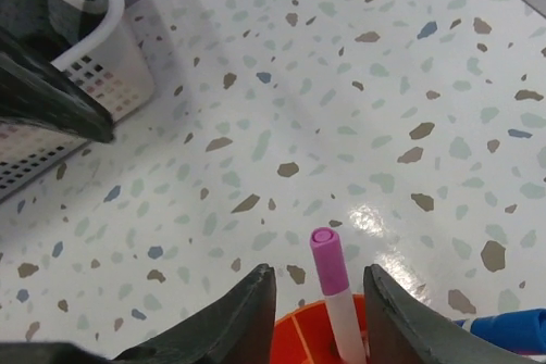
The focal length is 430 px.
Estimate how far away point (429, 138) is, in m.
0.329
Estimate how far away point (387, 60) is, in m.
0.370
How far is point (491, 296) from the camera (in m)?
0.273
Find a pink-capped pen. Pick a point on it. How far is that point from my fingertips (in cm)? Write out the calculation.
Where the fingertips would meet: at (317, 274), depth: about 14.9 cm
Pink-capped pen: at (333, 282), depth: about 18.3 cm
Ahead = object depth - fingertip depth = 18.3 - 14.9 = 3.4 cm
Right of the fingertips: about 0.6 cm
Down from the fingertips: about 0.8 cm
Straight-line distance = sqrt(ahead^2 + right^2 + down^2) = sqrt(3.4^2 + 0.6^2 + 0.8^2) = 3.5 cm
